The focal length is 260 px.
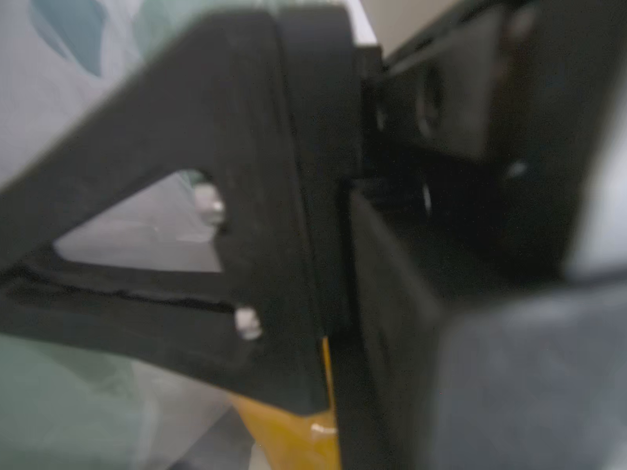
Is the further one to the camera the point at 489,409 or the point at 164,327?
the point at 164,327

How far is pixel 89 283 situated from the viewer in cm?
6.6

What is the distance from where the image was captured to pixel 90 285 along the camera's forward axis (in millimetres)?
66

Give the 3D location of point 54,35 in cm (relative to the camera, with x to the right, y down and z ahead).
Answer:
(-7.2, -5.3, 8.5)

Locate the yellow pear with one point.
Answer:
[296, 435]

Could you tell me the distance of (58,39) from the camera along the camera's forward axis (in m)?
0.085

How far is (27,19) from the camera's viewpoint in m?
0.081

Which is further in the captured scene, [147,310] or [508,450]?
[147,310]

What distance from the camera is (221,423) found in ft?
0.302

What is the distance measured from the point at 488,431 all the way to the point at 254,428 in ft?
0.286

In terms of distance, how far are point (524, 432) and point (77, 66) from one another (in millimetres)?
129

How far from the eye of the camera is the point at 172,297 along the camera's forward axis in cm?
6.8

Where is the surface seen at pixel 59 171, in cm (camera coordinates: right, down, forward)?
(-4.2, -1.0, 4.9)

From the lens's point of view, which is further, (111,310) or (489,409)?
(111,310)

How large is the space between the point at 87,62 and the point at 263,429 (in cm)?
12.3

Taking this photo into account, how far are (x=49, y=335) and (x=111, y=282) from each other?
0.049 feet

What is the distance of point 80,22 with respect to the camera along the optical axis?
0.089m

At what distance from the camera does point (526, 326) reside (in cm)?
2.1
